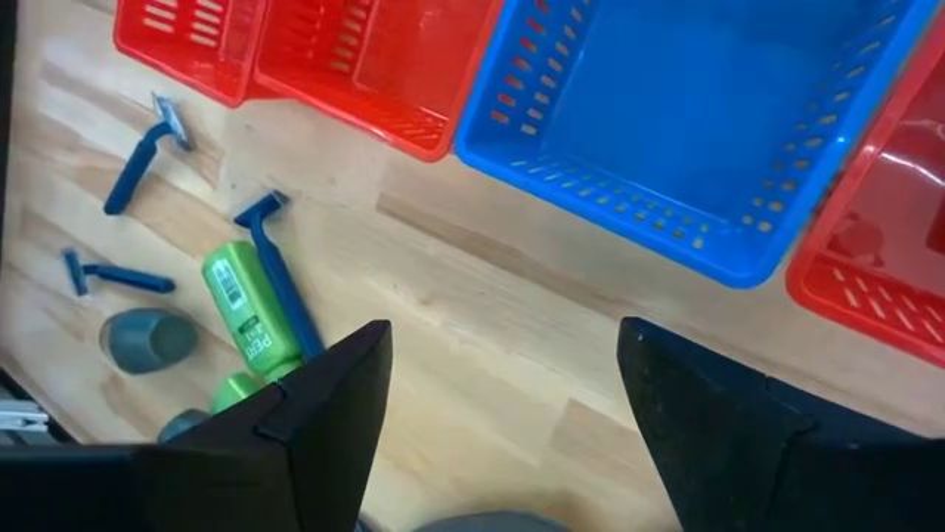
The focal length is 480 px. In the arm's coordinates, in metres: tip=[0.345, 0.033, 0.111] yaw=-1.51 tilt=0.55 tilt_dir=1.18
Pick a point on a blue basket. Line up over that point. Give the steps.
Blue basket: at (671, 113)
Where the gripper would land: (624, 277)
Offset right in the picture ≈ 0.016 m
Offset up in the picture ≈ 0.069 m
Picture right, in the arm's axes = (cos(yaw), sin(yaw)) = (cos(-1.51), sin(-1.51)) = (0.061, -0.998)
Picture up, in the arm's axes = (-sin(yaw), cos(yaw)) = (0.998, 0.061)
Move = offset right × picture right + offset up × picture up = 0.016 × (0.061, -0.998) + 0.069 × (0.998, 0.061) = (0.070, -0.012) m
Target = tip + move = (0.345, 0.033) + (0.070, -0.012) = (0.415, 0.021) m
Distance to move = √(0.070² + (-0.012)²) = 0.071 m
Lined up already (within 0.02 m)? 0.071 ≥ 0.02, so no
